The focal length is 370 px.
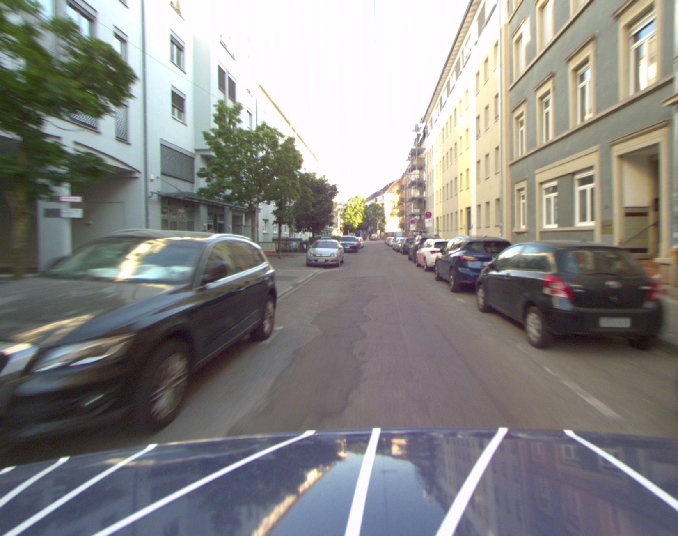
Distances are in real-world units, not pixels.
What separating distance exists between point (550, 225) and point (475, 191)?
9951 millimetres

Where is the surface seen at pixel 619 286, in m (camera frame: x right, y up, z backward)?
(3.54, -0.23, -4.38)

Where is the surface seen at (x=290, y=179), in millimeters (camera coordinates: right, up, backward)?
(-2302, 4482, -18812)

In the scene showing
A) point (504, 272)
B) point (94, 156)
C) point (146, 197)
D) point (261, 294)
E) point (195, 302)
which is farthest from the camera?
point (146, 197)

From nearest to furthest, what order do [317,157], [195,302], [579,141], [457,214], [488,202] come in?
[195,302], [579,141], [488,202], [457,214], [317,157]

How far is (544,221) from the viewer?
13979 mm

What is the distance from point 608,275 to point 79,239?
20.0 metres

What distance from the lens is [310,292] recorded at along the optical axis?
12019mm

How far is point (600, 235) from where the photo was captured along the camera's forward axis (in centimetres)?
1002

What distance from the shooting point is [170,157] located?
19.7 m

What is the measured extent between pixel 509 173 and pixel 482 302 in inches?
490

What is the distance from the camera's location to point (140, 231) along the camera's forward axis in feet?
57.3

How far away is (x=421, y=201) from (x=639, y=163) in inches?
1570

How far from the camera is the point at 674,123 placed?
7.10 metres

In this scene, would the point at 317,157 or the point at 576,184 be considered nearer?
the point at 576,184

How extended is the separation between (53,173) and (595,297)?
8.99 metres

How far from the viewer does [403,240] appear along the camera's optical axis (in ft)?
103

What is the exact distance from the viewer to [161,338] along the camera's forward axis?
3.33m

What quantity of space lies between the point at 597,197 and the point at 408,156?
43.6m

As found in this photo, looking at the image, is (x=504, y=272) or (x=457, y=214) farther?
(x=457, y=214)

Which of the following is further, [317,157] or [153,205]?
[317,157]

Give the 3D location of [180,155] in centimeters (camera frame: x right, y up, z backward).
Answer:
(-828, 602, -2048)

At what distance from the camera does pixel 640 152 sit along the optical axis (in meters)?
8.52
